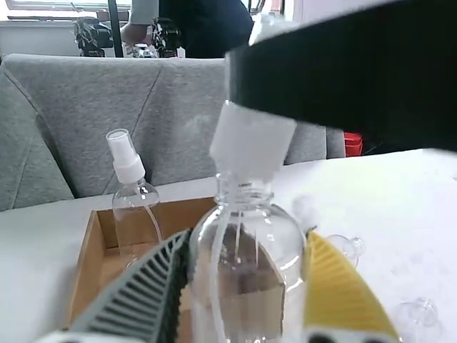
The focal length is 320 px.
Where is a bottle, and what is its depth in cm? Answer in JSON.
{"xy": [132, 216], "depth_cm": 29.6}
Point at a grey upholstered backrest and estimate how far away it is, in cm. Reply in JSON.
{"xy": [72, 99], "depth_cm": 43.4}
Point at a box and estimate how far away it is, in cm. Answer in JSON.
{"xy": [101, 264], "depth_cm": 35.3}
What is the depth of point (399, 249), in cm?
35.1
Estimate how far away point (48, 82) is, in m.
0.418
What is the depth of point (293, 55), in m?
0.062
